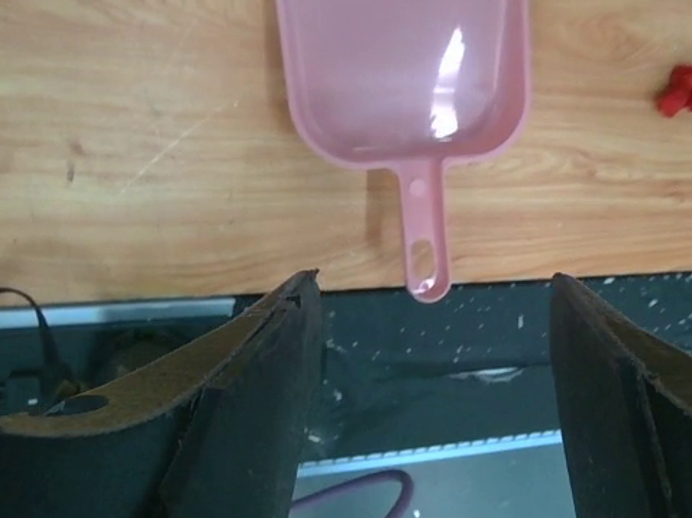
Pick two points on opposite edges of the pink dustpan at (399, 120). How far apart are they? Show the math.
True span ≈ 13.2 cm
Endpoints: (294, 120), (523, 120)
Span in pixels = 523 - 294 = 229 px
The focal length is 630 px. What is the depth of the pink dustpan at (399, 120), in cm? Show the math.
Distance = focal length · true span / span in pixels = 630 · 13.2 / 229 = 36.3 cm
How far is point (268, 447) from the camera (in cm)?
10.2
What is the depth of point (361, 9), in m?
0.35
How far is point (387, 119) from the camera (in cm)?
37.5
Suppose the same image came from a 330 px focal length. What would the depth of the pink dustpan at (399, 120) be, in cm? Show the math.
Distance = focal length · true span / span in pixels = 330 · 13.2 / 229 = 19.0 cm
